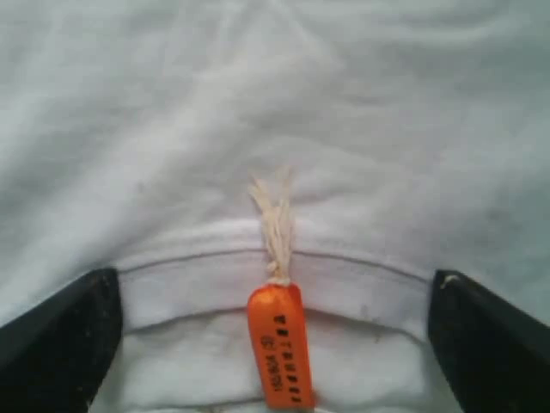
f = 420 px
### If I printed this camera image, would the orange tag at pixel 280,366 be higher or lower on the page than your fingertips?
Lower

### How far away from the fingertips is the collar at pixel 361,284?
2.4 centimetres

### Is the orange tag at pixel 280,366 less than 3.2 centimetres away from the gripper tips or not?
Yes

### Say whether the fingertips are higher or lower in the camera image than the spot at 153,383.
Higher

